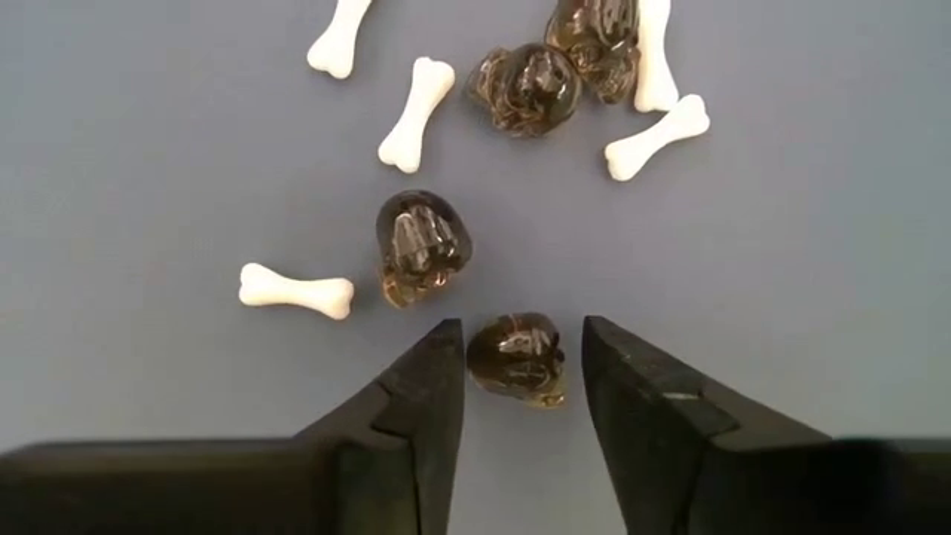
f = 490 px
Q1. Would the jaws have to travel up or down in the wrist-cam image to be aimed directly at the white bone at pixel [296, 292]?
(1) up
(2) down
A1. (1)

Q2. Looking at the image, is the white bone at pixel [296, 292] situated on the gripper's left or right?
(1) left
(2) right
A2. (1)

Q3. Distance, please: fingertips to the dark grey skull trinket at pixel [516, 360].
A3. 0.7 cm.

